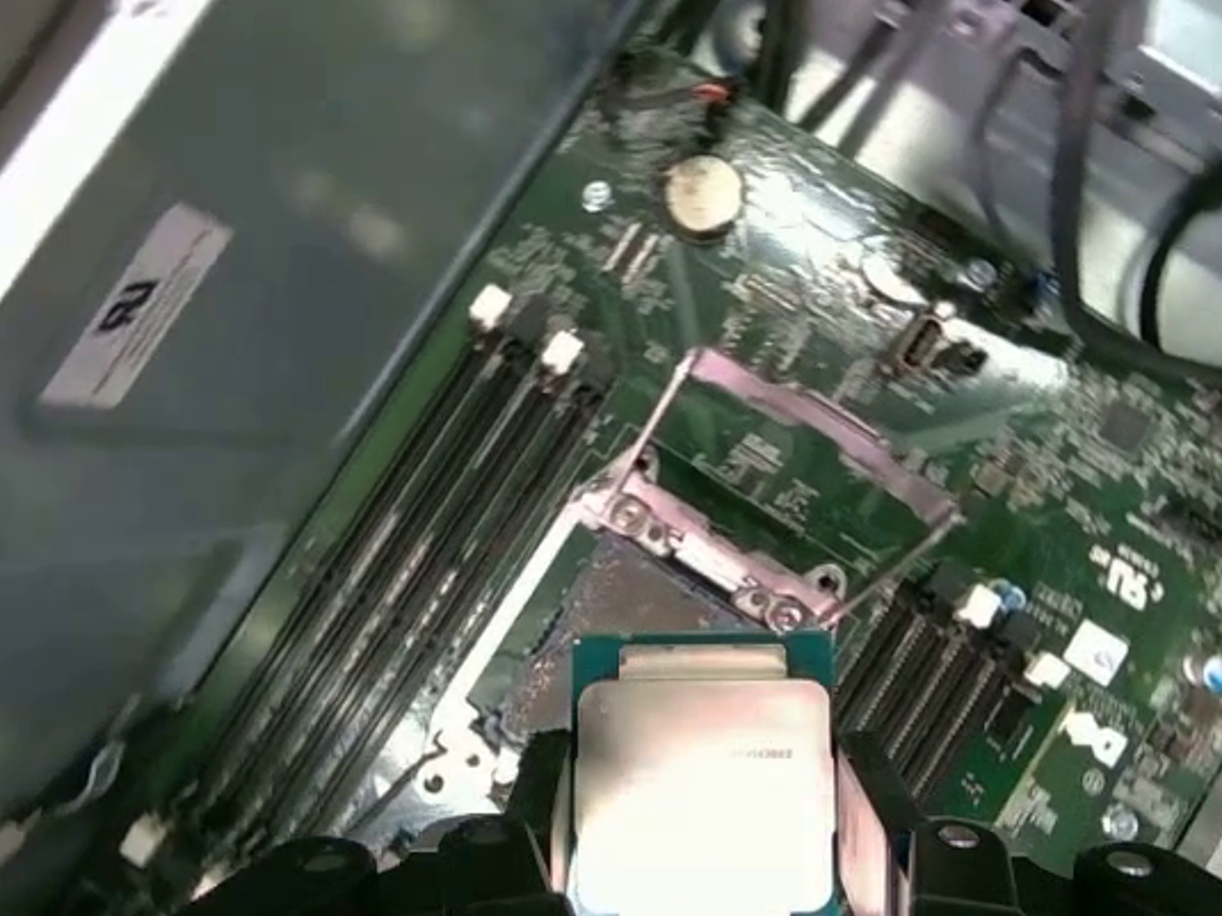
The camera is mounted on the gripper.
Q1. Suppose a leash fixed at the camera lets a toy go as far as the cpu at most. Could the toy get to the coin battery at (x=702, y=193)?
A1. No

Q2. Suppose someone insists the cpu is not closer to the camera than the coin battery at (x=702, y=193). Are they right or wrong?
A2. Wrong

